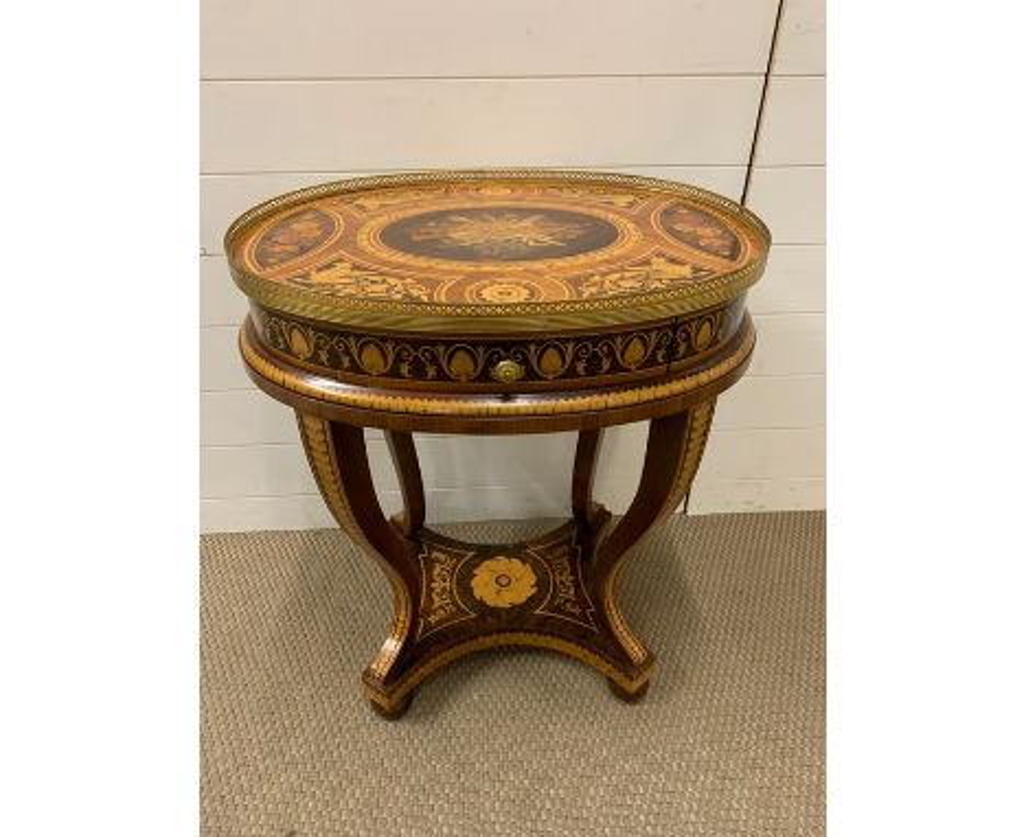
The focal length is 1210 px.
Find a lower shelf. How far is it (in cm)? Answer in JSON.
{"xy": [509, 610], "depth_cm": 172.9}
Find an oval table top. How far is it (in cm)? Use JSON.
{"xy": [494, 253], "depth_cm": 139.7}
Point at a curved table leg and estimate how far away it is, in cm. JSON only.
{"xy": [371, 537], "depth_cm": 150.2}
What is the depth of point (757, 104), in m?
1.72
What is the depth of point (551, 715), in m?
1.65
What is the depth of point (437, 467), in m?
2.02
